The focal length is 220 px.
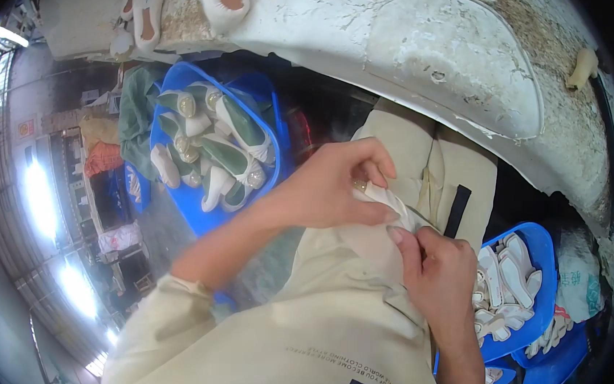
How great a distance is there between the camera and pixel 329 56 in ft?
0.784

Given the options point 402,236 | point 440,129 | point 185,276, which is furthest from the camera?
point 440,129

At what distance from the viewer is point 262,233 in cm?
23.4

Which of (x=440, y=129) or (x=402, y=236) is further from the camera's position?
(x=440, y=129)

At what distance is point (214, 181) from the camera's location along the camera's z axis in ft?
2.236

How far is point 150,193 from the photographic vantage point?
2.088 meters

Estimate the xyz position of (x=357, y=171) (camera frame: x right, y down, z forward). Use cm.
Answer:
(6.0, -2.5, 26.2)

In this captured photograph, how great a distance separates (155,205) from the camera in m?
2.118

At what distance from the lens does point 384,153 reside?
0.227 m

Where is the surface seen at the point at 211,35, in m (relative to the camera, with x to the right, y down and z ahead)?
(-0.151, -0.264, 0.280)

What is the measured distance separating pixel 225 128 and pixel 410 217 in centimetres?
57.7

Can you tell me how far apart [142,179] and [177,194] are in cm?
181.4

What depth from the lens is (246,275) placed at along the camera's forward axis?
5.012 ft

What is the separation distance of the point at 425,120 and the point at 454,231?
195 mm

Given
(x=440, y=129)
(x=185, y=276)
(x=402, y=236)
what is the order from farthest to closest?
(x=440, y=129)
(x=185, y=276)
(x=402, y=236)

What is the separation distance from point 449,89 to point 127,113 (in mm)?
1228

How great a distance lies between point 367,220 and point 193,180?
2.635 feet

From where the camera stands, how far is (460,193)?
0.896 feet

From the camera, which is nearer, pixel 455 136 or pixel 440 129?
pixel 455 136

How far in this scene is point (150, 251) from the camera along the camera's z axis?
2.667m

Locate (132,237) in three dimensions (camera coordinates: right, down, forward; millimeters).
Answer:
(-2655, 674, 2598)

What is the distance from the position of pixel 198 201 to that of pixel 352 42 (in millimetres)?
842
